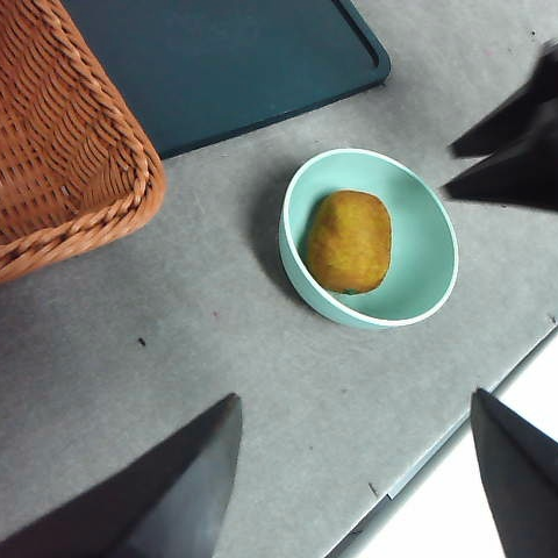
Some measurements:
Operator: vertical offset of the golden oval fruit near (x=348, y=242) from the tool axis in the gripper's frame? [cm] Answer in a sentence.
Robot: The TCP, moving up or down in the gripper's own frame to center on the golden oval fruit near (x=348, y=242), needs to go 2.2 centimetres down.
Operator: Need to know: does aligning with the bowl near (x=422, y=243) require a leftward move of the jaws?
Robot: No.
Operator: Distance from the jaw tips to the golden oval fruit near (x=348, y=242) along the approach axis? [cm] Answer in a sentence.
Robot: Along the tool axis, the golden oval fruit near (x=348, y=242) sits beyond the tool tip by 20.9 centimetres.
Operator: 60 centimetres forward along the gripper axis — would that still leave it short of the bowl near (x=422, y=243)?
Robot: No.
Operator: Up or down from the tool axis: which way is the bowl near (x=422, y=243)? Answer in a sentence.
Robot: In the gripper's own frame, pointing straight at the bowl near (x=422, y=243) requires the gripper to move down.
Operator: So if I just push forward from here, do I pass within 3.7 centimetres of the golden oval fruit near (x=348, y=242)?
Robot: Yes.
